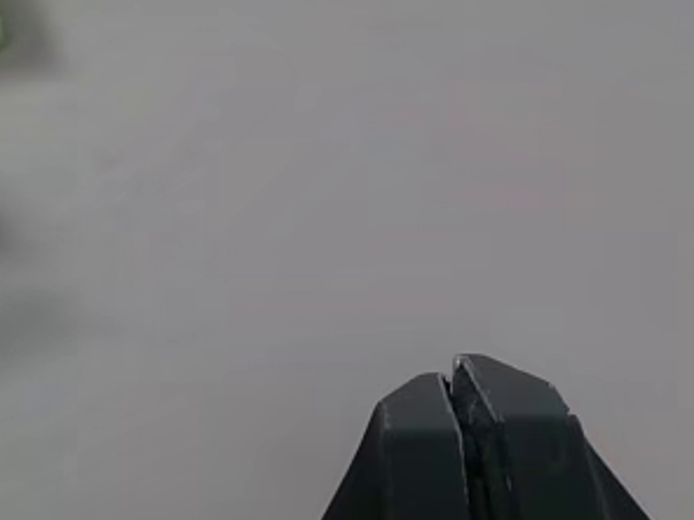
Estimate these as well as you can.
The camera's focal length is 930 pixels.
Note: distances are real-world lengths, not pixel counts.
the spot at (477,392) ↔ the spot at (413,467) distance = 13mm
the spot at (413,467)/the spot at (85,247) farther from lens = The spot at (85,247)
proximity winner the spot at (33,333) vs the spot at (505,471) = The spot at (505,471)
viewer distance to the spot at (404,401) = 83mm
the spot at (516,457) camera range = 71mm
